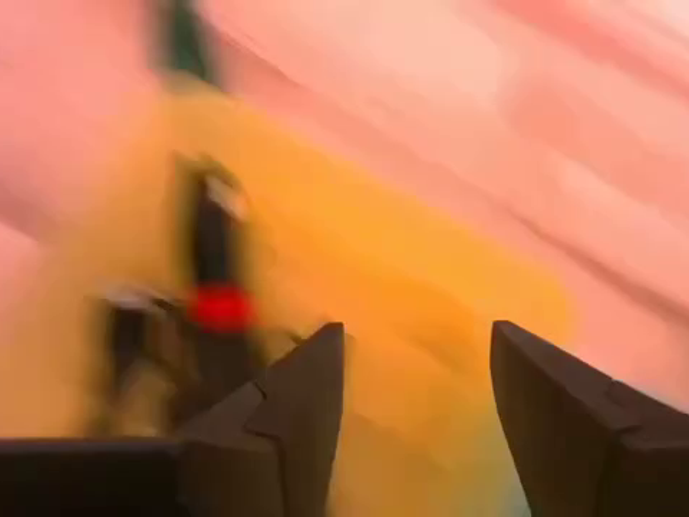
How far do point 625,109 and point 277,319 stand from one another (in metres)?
0.24

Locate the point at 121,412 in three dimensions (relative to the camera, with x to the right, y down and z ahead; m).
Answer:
(-0.097, 0.068, 0.209)

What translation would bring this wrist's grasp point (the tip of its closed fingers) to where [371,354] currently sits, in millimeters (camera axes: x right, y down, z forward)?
(-5, 28, 123)

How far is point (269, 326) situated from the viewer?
230mm

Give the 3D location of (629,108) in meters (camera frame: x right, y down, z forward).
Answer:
(0.178, -0.094, 0.278)

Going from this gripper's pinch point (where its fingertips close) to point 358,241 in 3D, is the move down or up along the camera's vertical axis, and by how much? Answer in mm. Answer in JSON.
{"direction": "up", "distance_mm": 28}

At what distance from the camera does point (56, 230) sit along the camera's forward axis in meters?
0.23

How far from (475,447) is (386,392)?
53mm

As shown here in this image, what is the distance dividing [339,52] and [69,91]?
141 mm

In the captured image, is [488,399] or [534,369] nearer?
[534,369]

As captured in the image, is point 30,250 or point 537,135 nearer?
point 30,250

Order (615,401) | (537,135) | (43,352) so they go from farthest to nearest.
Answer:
(537,135) > (43,352) > (615,401)

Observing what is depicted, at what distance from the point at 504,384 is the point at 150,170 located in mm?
208

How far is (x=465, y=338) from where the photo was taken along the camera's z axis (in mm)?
239

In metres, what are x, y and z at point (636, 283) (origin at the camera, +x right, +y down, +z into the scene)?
(0.169, 0.015, 0.256)

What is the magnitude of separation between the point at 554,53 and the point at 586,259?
129 millimetres

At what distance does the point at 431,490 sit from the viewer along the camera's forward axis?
8.77 inches

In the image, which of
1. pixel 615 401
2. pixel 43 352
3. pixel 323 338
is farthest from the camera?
pixel 43 352

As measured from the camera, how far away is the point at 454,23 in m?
0.28

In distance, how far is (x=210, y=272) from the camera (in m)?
0.21

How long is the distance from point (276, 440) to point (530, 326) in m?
0.22

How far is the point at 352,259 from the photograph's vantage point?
24.1 cm

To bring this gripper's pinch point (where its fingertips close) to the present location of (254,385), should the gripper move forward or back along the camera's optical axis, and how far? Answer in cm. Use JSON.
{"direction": "back", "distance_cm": 3.4}

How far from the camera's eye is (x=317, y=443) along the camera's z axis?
7.7cm

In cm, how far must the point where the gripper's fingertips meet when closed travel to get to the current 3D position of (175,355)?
13.1

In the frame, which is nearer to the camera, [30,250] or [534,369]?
[534,369]

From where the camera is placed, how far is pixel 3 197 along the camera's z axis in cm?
23.2
